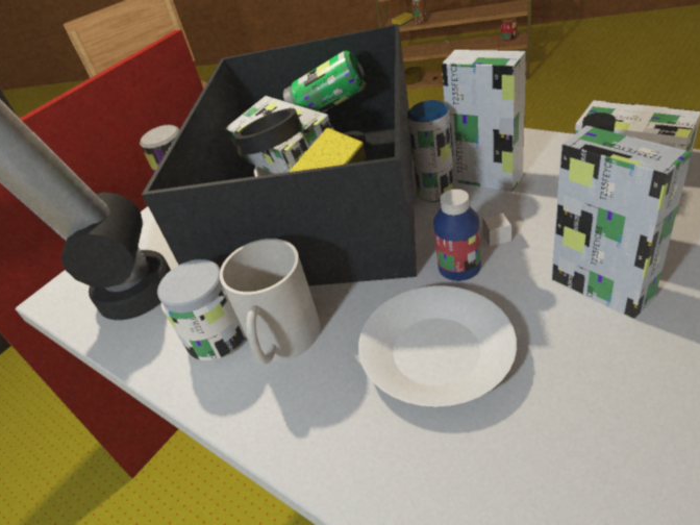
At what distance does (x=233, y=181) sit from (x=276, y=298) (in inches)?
5.71

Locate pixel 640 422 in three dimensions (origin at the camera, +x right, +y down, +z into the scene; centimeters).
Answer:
(25.3, 14.0, 50.0)

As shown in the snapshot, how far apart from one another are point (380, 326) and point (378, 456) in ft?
0.490

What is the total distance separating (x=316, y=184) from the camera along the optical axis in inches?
23.63

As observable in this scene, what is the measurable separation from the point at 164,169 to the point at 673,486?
2.004 ft

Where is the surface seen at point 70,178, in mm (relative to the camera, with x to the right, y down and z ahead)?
(-334, -100, 630)

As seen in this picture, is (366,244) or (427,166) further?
(427,166)

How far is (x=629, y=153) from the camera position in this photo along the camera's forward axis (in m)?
0.496

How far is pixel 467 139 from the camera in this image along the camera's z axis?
756 mm

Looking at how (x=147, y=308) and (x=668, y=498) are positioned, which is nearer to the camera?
(x=668, y=498)

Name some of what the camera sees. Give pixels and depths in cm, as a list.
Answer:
- plate (438,346): 59.4 cm
- can (431,149): 73.0 cm
- jar (200,309): 58.7 cm
- mug (274,305): 56.6 cm

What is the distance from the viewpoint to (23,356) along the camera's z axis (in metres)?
1.115

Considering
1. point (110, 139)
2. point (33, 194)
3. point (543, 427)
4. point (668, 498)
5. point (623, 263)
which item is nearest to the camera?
point (668, 498)

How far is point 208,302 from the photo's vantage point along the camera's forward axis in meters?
0.588

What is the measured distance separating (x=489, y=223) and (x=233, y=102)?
0.505 m

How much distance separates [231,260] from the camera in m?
0.605

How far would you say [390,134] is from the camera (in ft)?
3.121

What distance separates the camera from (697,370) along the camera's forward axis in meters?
0.528
